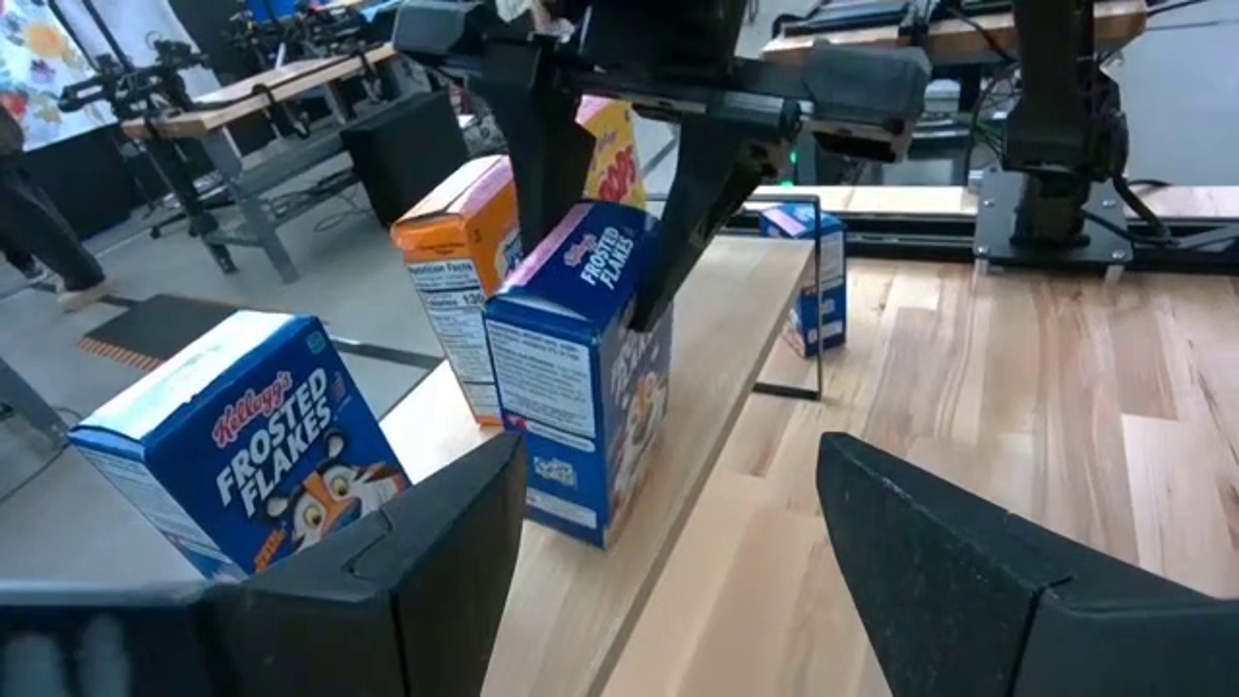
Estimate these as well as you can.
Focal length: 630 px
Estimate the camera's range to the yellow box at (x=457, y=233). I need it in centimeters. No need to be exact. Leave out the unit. 27
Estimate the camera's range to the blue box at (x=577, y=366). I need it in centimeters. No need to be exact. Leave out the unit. 20
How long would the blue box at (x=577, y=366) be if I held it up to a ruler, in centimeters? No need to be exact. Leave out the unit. 13
